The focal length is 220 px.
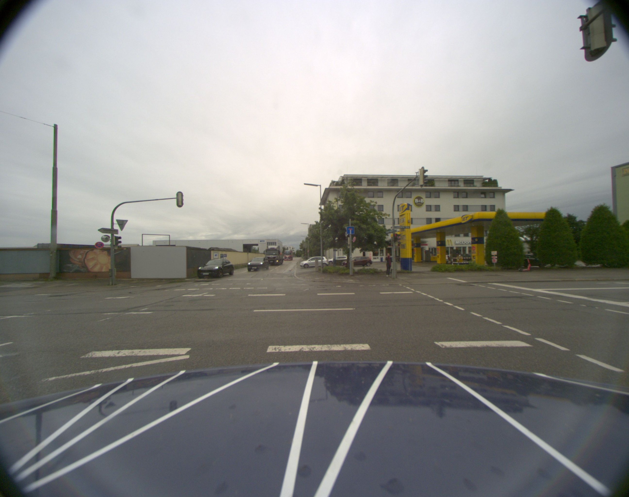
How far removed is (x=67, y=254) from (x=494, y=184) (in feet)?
218

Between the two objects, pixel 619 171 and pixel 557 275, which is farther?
pixel 619 171

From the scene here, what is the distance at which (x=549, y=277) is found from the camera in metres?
15.0

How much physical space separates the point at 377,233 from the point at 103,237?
18667 mm

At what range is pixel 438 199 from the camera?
1815 inches

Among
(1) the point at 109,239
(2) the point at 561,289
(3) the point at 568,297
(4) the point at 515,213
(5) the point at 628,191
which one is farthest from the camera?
(5) the point at 628,191

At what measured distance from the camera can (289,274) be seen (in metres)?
22.2

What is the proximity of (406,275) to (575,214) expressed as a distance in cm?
4592

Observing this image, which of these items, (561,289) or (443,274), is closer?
(561,289)

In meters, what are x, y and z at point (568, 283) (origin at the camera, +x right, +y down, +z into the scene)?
(15.21, 1.92, 13.28)

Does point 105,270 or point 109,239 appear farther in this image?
point 105,270

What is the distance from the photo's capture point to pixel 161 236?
1746 cm

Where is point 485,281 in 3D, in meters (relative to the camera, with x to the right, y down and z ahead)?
(10.86, 1.92, 14.10)

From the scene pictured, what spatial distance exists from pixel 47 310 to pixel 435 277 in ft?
65.4

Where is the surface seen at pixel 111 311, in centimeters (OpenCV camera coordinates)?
(-712, 210, 770)

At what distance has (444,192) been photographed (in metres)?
46.2

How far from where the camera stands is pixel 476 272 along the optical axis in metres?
18.0

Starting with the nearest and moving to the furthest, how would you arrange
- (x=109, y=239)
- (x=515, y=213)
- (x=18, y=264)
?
(x=109, y=239) → (x=18, y=264) → (x=515, y=213)

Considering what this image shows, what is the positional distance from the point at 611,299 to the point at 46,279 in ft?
105

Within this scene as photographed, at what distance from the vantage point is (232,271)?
877 inches

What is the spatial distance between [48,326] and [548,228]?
31.8 meters

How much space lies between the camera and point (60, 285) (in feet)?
47.5

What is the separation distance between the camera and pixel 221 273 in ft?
64.6
